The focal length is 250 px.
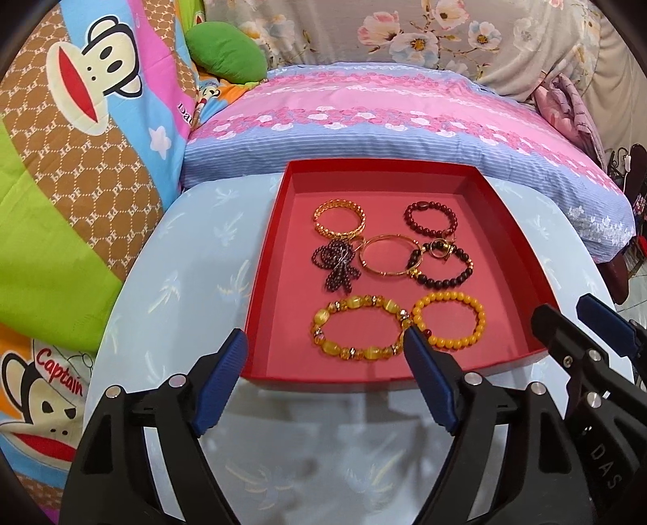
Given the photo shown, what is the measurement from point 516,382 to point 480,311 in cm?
7.6

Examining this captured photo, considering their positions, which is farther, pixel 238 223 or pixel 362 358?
pixel 238 223

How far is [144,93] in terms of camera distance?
250 millimetres

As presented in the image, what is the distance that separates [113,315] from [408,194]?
0.392m

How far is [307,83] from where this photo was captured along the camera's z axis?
62.5 cm

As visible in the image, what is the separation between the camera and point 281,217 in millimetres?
242

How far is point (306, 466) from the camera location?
128mm

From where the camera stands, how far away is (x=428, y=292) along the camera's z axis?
209 mm

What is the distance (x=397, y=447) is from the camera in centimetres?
13.2

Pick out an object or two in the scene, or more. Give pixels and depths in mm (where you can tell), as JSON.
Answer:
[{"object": "orange bead bracelet", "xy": [449, 320]}, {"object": "black bead bracelet", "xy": [445, 269]}, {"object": "dark red bead bracelet", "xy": [431, 218]}, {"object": "purple bead bow", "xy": [335, 261], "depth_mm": 230}, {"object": "pale blue table", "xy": [194, 250], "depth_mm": 262}, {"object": "gold chain bangle", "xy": [339, 219]}]

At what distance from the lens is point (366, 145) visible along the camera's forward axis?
0.358 meters

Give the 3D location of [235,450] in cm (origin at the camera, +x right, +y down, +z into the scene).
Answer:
(-6.5, 13.7, 13.5)

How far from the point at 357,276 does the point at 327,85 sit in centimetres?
63.4

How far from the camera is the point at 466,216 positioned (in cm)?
26.8

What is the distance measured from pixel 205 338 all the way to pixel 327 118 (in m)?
0.406

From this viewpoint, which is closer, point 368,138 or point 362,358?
point 362,358

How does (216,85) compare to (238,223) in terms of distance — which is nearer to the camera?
(238,223)

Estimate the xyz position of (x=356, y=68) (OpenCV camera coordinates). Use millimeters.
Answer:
(130, -770, 763)
